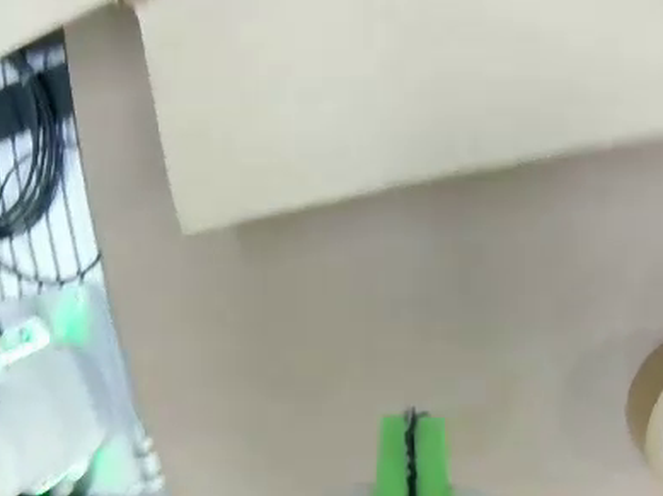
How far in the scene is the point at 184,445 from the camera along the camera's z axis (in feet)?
1.476

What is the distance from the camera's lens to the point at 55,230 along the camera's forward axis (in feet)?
2.014

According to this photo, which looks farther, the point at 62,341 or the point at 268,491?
the point at 62,341

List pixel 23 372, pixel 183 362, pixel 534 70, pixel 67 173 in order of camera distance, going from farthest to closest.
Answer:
pixel 67 173 → pixel 23 372 → pixel 183 362 → pixel 534 70

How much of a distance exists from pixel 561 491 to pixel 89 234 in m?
0.512

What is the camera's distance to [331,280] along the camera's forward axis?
16.21 inches

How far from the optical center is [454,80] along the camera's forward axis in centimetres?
27.9

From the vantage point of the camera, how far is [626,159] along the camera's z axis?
1.199 feet

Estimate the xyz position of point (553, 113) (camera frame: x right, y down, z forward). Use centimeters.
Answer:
(10.5, -6.5, 27.2)

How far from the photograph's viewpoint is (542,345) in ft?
1.288

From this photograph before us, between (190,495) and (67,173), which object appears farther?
(67,173)

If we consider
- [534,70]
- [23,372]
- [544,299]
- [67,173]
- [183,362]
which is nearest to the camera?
[534,70]

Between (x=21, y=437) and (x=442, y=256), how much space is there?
1.325 feet

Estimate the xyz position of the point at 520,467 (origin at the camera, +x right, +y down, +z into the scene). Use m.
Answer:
(0.136, 0.159, 0.406)

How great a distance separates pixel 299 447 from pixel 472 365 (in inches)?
5.59

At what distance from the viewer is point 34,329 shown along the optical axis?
0.604m

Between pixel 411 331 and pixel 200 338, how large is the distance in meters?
0.154

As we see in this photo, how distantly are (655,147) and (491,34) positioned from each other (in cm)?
16.7

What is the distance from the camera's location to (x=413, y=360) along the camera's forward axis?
0.409 meters

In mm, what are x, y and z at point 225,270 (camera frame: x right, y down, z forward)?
(-75, 15, 425)

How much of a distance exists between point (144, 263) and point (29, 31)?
0.619 ft

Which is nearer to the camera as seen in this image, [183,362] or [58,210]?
[183,362]

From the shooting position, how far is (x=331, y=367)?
42.0 cm
